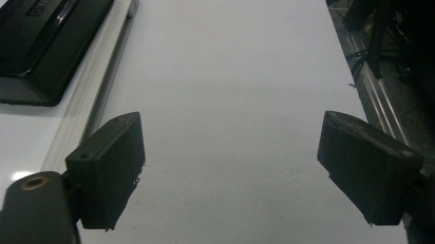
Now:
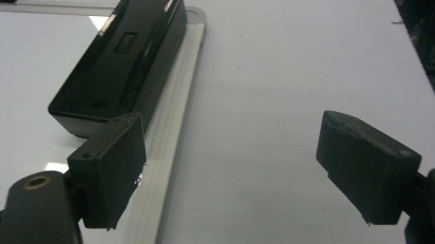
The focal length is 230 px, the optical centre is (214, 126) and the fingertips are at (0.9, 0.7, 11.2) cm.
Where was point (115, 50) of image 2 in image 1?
[27, 13]
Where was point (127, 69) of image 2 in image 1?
[37, 29]
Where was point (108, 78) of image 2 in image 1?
[15, 38]
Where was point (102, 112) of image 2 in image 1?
[6, 67]
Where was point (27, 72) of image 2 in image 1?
out of view
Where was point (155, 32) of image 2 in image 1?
out of view
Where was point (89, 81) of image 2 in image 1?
out of view
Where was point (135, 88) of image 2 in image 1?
[44, 45]
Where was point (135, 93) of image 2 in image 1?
[43, 50]
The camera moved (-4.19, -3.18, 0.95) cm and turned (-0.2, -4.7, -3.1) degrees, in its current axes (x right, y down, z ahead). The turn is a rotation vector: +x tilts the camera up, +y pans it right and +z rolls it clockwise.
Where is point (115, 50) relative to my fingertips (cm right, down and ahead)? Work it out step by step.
In image 1: (27, 13)
Lens distortion: small
With the camera's turn undone = (27, 13) rotated by (0.2, 4.7, 3.1) degrees = (62, 10)
Parallax in x = 62 - 115 = -53 px
Pixels from centre = 62 - 214 = -152 px
Depth = (focal length * move right - pixels from centre * move ahead) / parallax = (230 * (-4.19) - (-152) * 0.95) / (-53) = (-963.7 - (-144.4)) / (-53) = -819.3 / (-53) = 15.5 cm
Right of the camera = (x - centre x) * depth / focal length = (115 - 214) * 15.5 / 230 = -6.7 cm
Down from the camera = (y - centre y) * depth / focal length = (50 - 126) * 15.5 / 230 = -5.1 cm
From the fingertips = (right, down, depth) - fingertips = (-6.7, -5.1, 15.5) - (0.9, 0.7, 11.2) = (-7.6, -5.8, 4.3) cm
If I closed now, would that point be between the fingertips? no
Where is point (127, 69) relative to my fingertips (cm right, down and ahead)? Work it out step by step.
In image 1: (37, 29)
Lens distortion: small
With the camera's turn undone = (37, 29) rotated by (0.2, 4.7, 3.1) degrees = (70, 25)
Parallax in x = 70 - 127 = -57 px
Pixels from centre = 70 - 214 = -144 px
Depth = (focal length * move right - pixels from centre * move ahead) / parallax = (230 * (-4.19) - (-144) * 0.95) / (-57) = (-963.7 - (-136.8)) / (-57) = -826.9 / (-57) = 14.5 cm
Right of the camera = (x - centre x) * depth / focal length = (127 - 214) * 14.5 / 230 = -5.5 cm
Down from the camera = (y - centre y) * depth / focal length = (69 - 126) * 14.5 / 230 = -3.6 cm
From the fingertips = (right, down, depth) - fingertips = (-5.5, -3.6, 14.5) - (0.9, 0.7, 11.2) = (-6.4, -4.3, 3.3) cm
If I closed now, would that point be between the fingertips? no
